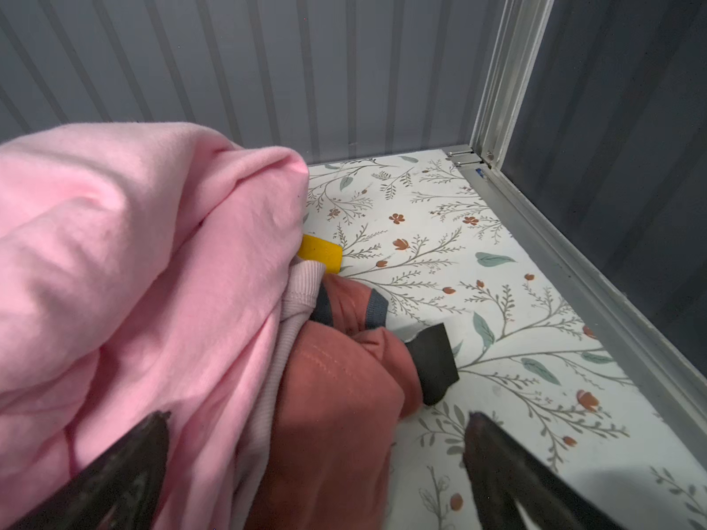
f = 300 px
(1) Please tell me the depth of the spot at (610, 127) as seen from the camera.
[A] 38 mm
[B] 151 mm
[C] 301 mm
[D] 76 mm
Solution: C
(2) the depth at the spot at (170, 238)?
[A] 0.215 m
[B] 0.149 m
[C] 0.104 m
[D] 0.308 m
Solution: C
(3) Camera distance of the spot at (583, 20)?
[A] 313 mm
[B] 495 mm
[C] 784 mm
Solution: A
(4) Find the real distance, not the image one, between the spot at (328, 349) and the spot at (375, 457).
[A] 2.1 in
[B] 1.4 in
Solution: A
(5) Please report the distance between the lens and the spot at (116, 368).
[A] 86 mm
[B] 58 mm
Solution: A
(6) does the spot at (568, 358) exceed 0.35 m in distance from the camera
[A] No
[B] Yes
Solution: A
